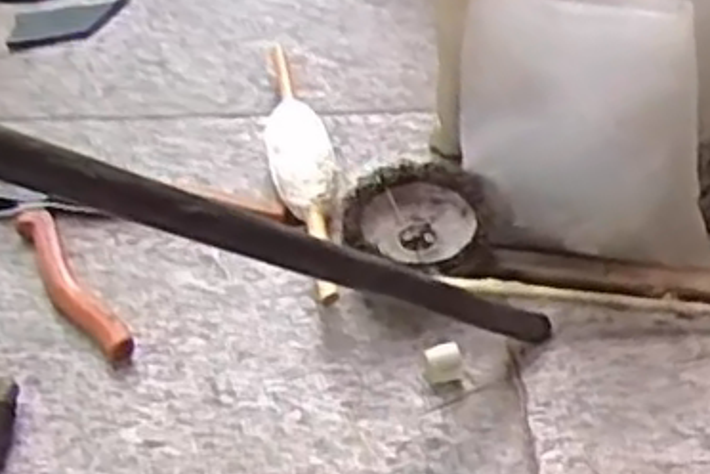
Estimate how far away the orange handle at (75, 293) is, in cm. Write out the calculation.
Opposite edges: (20, 212), (122, 365)
Real size ≈ 8.6 cm
Apparent size = √((122 - 20)² + (365 - 212)²) = 184 px
Focal length ≈ 1170 px
Depth = focal length × real size / apparent size = 1170 × 8.6 / 184 = 54.7 cm
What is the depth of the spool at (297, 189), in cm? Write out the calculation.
Opposite edges: (272, 44), (336, 299)
Real size ≈ 14.0 cm
Apparent size = √((336 - 272)² + (299 - 44)²) = 263 px
Depth = focal length × real size / apparent size = 1170 × 14.0 / 263 = 62.3 cm
